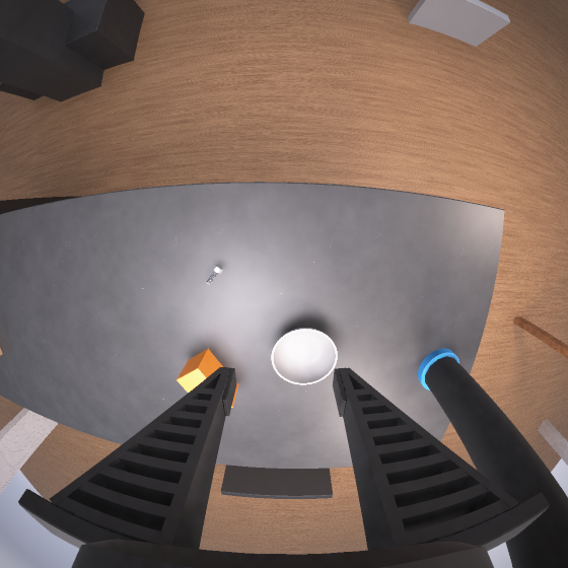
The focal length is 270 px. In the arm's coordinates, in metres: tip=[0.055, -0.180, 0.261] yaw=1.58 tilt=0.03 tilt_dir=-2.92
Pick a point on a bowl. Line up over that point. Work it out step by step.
Bowl: at (304, 356)
Where the gripper would land: (286, 252)
Error right in the picture ≈ 0.033 m
Error up in the picture ≈ -0.179 m
Picture right, in the arm's axes = (cos(yaw), sin(yaw)) = (cos(1.58), sin(1.58)) = (-0.009, 1.000)
Picture up, in the arm's axes = (-sin(yaw), cos(yaw)) = (-1.000, -0.009)
Move = error right × picture right + error up × picture up = 0.033 × (-0.009, 1.000) + (-0.179) × (-1.000, -0.009) = (0.179, 0.035) m
Target = tip + move = (0.055, -0.180) + (0.179, 0.035) = (0.234, -0.145) m
Distance to move = √(0.179² + 0.035²) = 0.182 m
Already lined up (within 0.02 m)? 0.182 ≥ 0.02, so no
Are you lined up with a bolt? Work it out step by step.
Bolt: at (214, 273)
Where the gripper would land: (286, 252)
Error right in the picture ≈ -0.111 m
Error up in the picture ≈ -0.031 m
Picture right, in the arm's axes = (cos(yaw), sin(yaw)) = (cos(1.58), sin(1.58)) = (-0.009, 1.000)
Picture up, in the arm's axes = (-sin(yaw), cos(yaw)) = (-1.000, -0.009)
Move = error right × picture right + error up × picture up = -0.111 × (-0.009, 1.000) + (-0.031) × (-1.000, -0.009) = (0.032, -0.111) m
Target = tip + move = (0.055, -0.180) + (0.032, -0.111) = (0.087, -0.291) m
Distance to move = √(0.032² + (-0.111)²) = 0.116 m
Lined up (within 0.02 m)? 0.116 ≥ 0.02, so no
